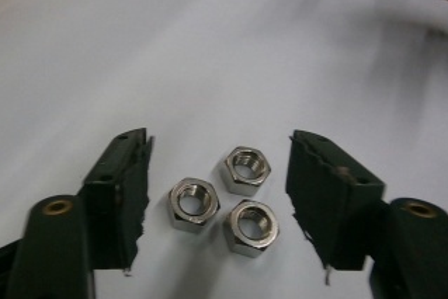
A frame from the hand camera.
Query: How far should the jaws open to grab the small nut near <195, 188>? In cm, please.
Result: approximately 2.1 cm
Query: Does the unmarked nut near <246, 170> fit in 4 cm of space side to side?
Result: yes
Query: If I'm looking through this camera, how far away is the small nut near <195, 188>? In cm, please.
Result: approximately 14.0 cm
